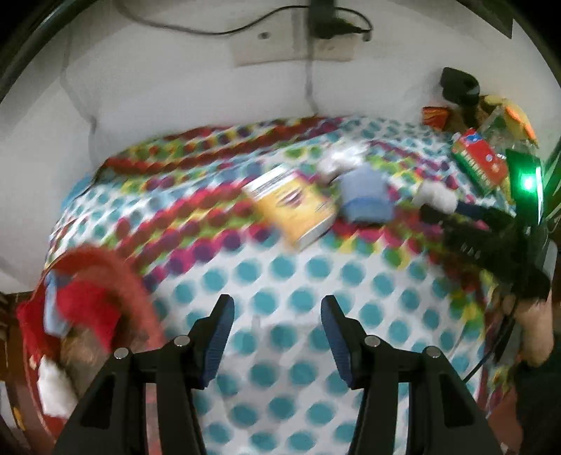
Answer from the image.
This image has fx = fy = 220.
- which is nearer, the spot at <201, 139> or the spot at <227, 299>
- The spot at <227, 299>.
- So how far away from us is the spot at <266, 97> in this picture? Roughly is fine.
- Around 27 cm.
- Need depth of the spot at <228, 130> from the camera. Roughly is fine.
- Around 30 cm.
